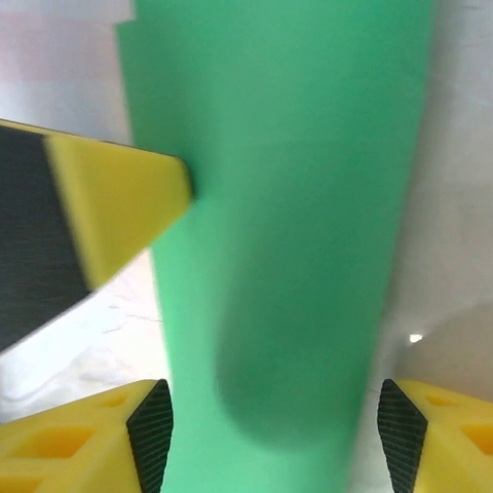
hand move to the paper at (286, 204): 3 millimeters right, 37 millimeters up, 28 millimeters forward
